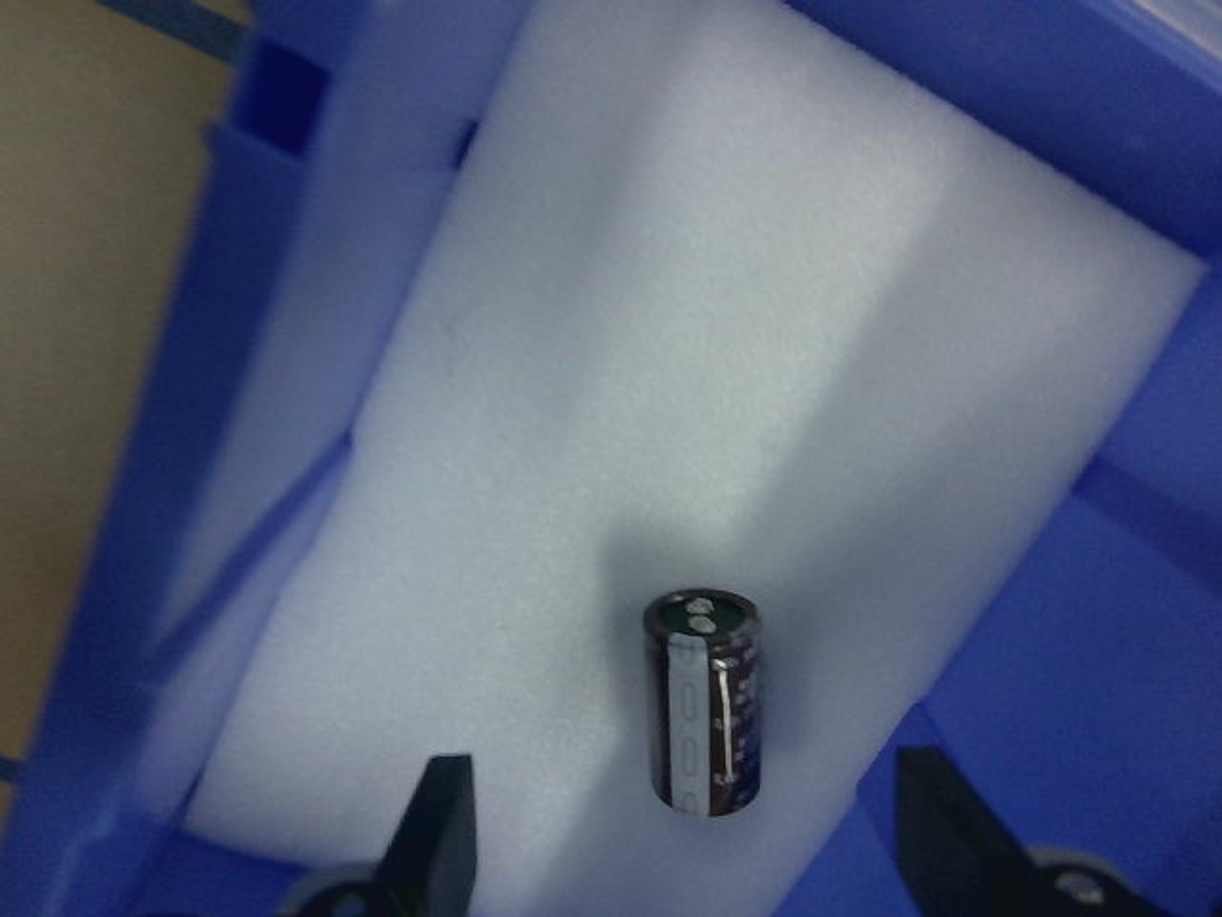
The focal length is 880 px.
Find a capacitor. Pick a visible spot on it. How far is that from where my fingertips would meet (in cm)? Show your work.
Where the fingertips would meet: pixel (682, 784), depth ~ 16.0 cm
Capacitor: pixel (701, 631), depth ~ 22.9 cm
Ahead = object depth - fingertip depth = 22.9 - 16.0 = 6.9 cm
Right of the fingertips ~ 1.0 cm
Down from the fingertips ~ -1.4 cm
Straight-line distance = sqrt(ahead**2 + right**2 + down**2) = sqrt(6.9**2 + 1.0**2 + (-1.4)**2) = 7.1 cm
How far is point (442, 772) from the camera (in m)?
0.146
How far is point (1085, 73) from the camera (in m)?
0.175
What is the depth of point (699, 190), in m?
0.216
